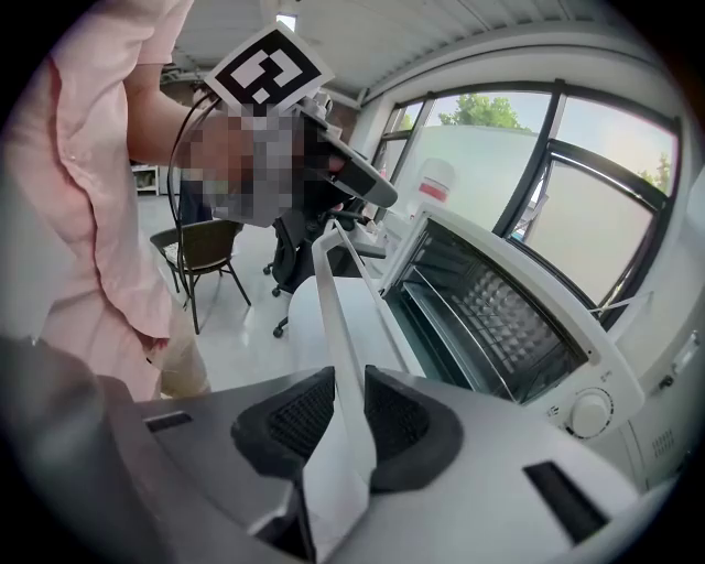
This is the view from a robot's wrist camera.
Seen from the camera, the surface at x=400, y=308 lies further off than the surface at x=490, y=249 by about 22.5cm.
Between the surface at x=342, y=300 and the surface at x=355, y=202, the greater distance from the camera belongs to the surface at x=355, y=202.
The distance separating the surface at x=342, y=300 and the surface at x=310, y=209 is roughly 26.8cm.
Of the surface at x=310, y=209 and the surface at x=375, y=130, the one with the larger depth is the surface at x=375, y=130.
